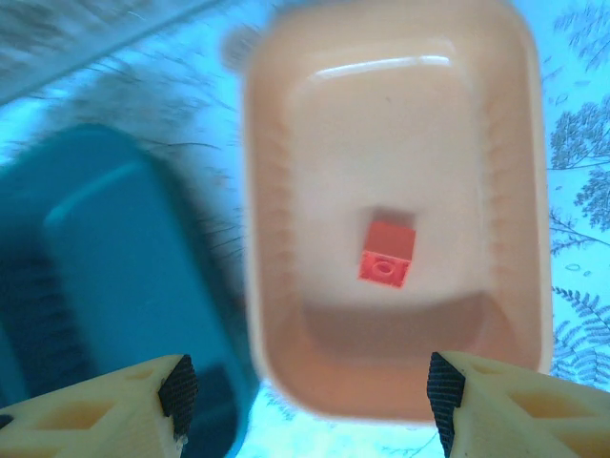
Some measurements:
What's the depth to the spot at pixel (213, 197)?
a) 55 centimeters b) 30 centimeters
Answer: b
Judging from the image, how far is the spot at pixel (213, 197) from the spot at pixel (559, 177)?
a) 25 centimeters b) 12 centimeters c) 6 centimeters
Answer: a
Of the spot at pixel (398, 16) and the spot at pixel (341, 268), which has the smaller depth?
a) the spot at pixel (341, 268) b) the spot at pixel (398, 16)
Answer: b
